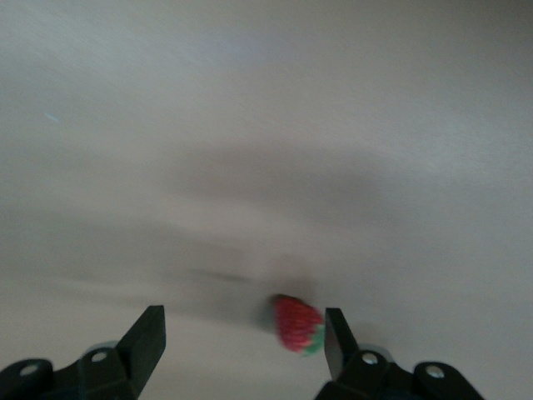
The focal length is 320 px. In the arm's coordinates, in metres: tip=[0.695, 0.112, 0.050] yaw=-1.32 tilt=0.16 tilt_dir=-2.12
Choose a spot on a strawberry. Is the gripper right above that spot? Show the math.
Strawberry: at (297, 324)
Where the gripper would land: (242, 273)
Error right in the picture ≈ 0.034 m
Error up in the picture ≈ -0.028 m
Picture right, in the arm's axes = (cos(yaw), sin(yaw)) = (cos(-1.32), sin(-1.32)) = (0.248, -0.969)
Picture up, in the arm's axes = (-sin(yaw), cos(yaw)) = (0.969, 0.248)
Move = error right · picture right + error up · picture up = 0.034 · (0.248, -0.969) + (-0.028) · (0.969, 0.248) = (-0.019, -0.040) m
New position = tip + move = (0.695, 0.112) + (-0.019, -0.040) = (0.676, 0.072) m
Length of the move = √((-0.019)² + (-0.040)²) = 0.044 m
Lined up (within 0.02 m)? 0.044 ≥ 0.02, so no
